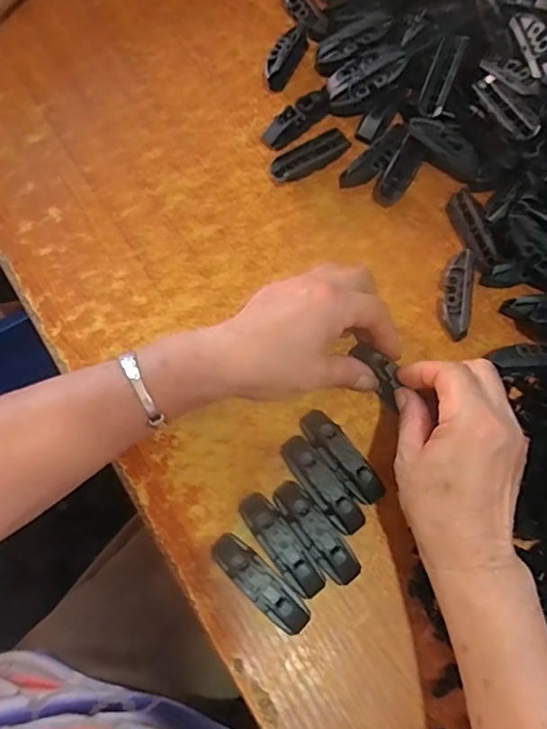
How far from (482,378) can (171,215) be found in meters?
0.268

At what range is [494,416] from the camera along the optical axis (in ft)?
1.010

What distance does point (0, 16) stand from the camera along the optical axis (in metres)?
0.486

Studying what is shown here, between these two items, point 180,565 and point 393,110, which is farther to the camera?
point 393,110

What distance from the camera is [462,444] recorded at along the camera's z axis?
0.304 m

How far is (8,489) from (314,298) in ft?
0.678

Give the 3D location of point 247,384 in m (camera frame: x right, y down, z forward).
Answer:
(-0.016, 0.013, 0.345)

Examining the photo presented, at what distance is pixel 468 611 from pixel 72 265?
354 millimetres

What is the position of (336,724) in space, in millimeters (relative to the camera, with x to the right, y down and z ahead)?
(38, 222, 341)

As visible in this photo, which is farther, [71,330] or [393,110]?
[393,110]

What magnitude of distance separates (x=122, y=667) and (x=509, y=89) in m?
0.520

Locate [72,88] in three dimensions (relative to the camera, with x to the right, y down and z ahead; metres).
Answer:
(-0.172, -0.236, 0.475)

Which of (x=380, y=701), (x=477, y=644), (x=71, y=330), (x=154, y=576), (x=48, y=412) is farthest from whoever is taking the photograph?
(x=154, y=576)

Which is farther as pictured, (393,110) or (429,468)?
(393,110)

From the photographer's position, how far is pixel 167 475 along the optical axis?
14.92 inches

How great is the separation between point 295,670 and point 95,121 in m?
0.444

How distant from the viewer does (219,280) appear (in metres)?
0.431

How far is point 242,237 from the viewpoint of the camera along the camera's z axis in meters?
0.444

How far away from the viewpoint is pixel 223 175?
0.462 metres

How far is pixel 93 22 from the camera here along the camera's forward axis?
0.500 meters

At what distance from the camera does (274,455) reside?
389 mm

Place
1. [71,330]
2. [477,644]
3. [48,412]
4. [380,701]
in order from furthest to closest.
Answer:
1. [71,330]
2. [380,701]
3. [48,412]
4. [477,644]

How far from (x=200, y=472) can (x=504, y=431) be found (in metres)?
0.197
